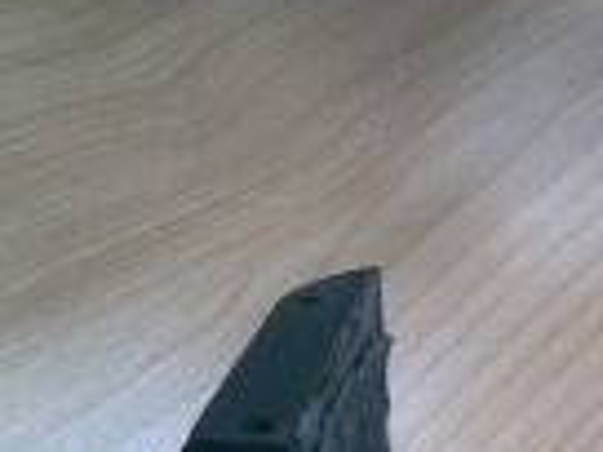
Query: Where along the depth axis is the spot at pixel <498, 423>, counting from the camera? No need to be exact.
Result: About 19 cm
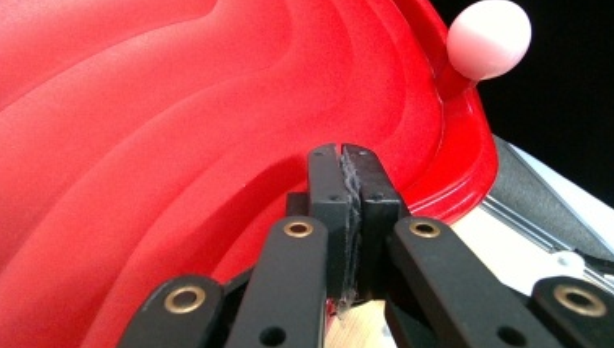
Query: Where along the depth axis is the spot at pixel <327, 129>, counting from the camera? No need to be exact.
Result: About 13 cm
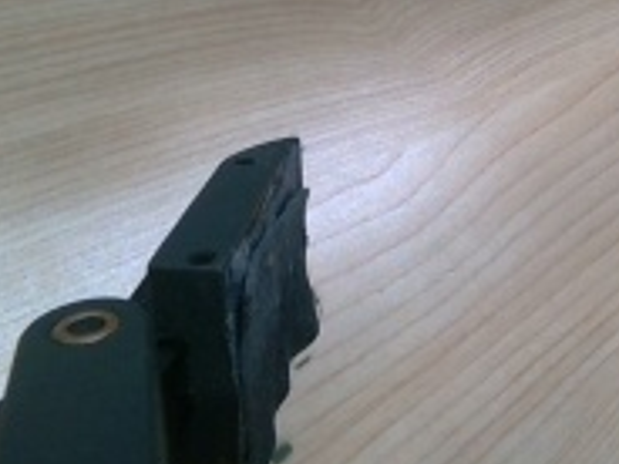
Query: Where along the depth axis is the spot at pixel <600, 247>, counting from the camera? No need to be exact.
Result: About 21 cm
